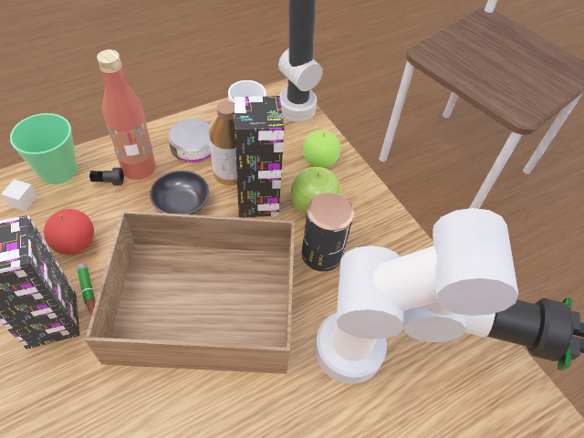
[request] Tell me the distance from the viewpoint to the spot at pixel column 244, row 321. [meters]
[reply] 0.731 m from the camera.
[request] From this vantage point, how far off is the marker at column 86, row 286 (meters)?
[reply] 0.736 m.
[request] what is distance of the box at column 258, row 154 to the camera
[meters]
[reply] Looks like 0.725 m.
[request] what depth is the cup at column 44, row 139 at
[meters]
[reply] The cup at column 44, row 139 sits about 0.863 m away.
